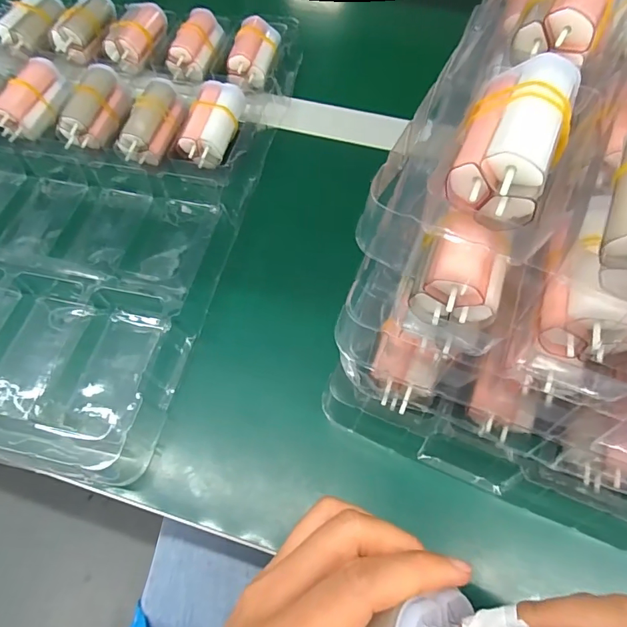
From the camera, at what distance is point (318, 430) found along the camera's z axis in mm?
246

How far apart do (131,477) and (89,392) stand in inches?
2.28

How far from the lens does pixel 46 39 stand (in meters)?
0.387

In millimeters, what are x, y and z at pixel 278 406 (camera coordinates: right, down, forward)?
(-20, 53, 252)

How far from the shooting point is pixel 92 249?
30.0 centimetres

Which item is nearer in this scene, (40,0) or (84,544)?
(40,0)

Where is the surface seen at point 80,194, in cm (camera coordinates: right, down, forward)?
(-17.4, -8.9, 32.8)

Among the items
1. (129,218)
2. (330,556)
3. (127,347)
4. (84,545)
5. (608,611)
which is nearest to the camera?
(608,611)

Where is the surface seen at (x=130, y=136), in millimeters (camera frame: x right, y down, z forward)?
(-132, -128, 318)

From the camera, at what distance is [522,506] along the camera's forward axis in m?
0.232

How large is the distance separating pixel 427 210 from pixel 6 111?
1.091ft

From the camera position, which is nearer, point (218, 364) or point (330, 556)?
point (330, 556)

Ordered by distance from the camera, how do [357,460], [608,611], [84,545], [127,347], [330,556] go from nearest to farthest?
[608,611]
[330,556]
[357,460]
[127,347]
[84,545]

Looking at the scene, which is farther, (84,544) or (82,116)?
(84,544)

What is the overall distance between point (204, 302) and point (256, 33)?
24.6cm

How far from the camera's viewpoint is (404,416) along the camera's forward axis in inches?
8.92

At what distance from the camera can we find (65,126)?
327mm

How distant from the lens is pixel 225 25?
1.332 ft

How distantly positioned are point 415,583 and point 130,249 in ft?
0.849

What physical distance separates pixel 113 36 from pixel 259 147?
0.160 metres

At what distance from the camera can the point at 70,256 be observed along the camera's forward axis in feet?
0.971

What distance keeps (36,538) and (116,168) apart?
33.57 inches

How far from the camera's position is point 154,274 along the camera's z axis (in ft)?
0.948
